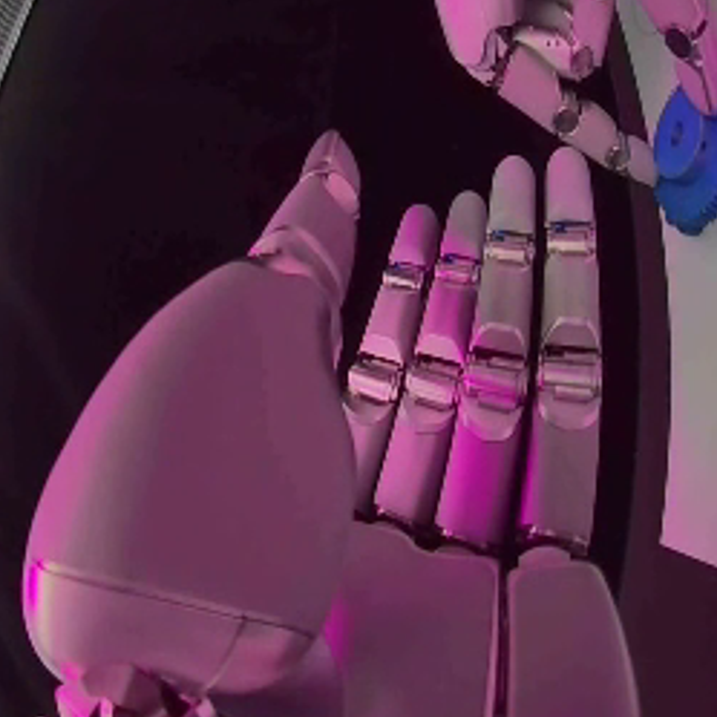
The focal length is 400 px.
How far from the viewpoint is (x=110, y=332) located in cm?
58.5

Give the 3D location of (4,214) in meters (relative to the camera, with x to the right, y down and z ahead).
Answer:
(-0.877, -0.265, 0.687)

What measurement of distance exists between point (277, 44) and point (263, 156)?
0.615ft

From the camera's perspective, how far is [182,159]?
59.4 cm

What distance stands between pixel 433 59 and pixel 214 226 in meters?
0.402

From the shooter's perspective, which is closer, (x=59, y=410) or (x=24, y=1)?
(x=59, y=410)

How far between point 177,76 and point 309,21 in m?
0.277

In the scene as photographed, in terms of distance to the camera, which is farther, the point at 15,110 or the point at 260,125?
the point at 15,110

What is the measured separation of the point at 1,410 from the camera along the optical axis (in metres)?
0.620

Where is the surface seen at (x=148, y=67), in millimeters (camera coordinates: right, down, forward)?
(-427, -481, 640)

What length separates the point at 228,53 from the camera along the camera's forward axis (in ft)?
1.973

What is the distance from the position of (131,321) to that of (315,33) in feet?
1.668

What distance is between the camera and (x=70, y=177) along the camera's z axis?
64.9 centimetres

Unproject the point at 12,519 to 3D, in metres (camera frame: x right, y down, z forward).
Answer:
(-0.691, 0.301, 0.589)

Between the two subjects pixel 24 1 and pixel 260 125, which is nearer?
pixel 260 125

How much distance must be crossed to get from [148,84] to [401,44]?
1.669 feet

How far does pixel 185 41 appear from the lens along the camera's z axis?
62.7 centimetres

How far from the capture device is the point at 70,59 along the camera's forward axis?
2.322ft

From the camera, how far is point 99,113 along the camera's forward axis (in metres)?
0.655

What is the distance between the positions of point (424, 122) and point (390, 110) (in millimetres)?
54

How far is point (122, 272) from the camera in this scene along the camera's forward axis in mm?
594
